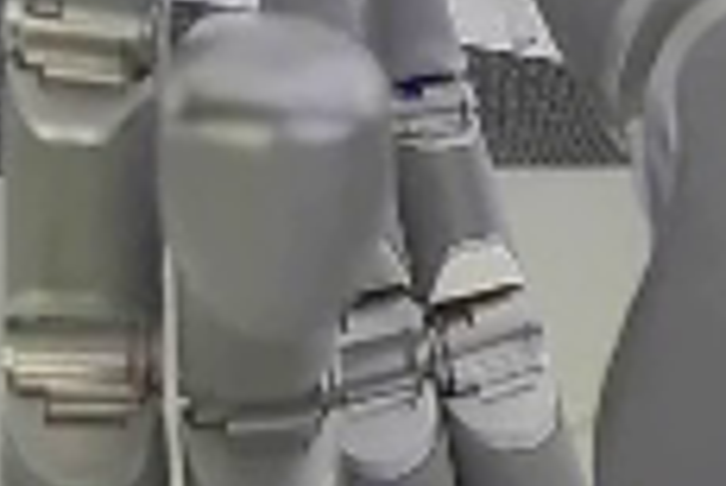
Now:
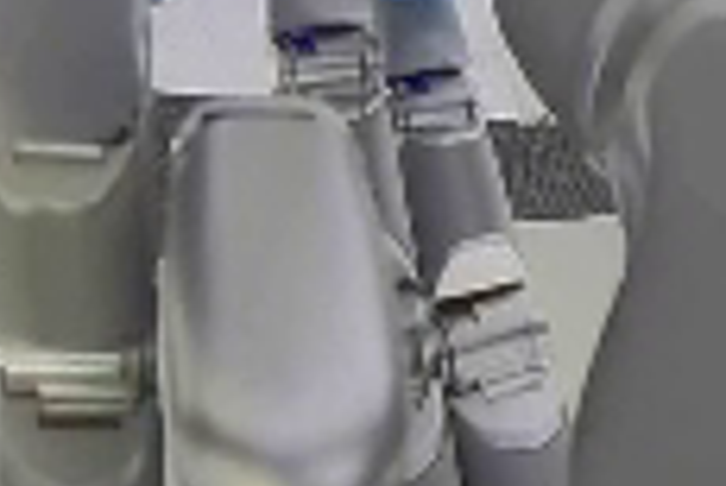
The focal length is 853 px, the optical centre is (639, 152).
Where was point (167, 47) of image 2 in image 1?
out of view
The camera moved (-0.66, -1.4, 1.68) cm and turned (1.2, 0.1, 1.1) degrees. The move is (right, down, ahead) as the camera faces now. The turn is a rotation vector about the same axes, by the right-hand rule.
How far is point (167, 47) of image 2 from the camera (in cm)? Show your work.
Match in image 1: out of view, so can't triangulate
Depth: about 16.3 cm
